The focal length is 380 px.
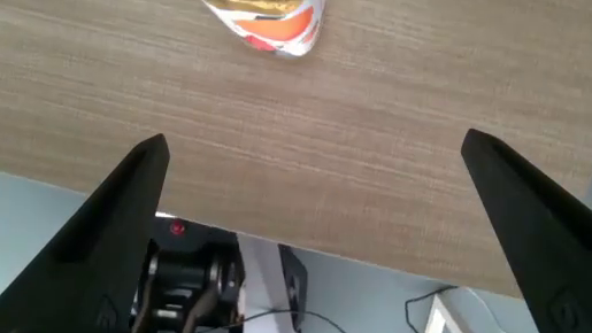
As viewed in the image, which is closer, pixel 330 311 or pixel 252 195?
pixel 252 195

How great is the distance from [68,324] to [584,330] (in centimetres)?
9.7

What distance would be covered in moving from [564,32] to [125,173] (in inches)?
12.41

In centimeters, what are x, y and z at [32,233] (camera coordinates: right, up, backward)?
(-79.8, -20.4, -110.7)

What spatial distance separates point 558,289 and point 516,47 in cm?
25.0

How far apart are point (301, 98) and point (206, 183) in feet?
0.334

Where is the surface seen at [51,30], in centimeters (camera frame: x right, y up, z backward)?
(-19.6, 10.9, -29.2)

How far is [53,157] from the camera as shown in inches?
11.89

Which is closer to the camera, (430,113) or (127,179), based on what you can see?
(127,179)

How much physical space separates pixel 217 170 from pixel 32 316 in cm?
23.7

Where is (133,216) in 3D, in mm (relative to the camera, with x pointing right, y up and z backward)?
(-42, -13, -97)

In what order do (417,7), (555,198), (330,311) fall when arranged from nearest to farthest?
(555,198) < (417,7) < (330,311)

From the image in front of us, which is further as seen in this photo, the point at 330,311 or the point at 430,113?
the point at 330,311

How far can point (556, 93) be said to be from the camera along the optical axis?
282 millimetres

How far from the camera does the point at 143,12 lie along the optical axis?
28.7 cm

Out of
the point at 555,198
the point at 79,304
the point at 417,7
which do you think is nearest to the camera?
the point at 79,304

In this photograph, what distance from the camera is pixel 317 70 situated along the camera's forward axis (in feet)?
0.938

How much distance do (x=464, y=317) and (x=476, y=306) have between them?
0.148ft

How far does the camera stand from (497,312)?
105.2cm

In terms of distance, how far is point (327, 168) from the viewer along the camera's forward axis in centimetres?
29.5

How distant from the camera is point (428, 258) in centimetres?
30.2

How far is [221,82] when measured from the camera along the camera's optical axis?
290mm

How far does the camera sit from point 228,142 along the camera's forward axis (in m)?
0.296
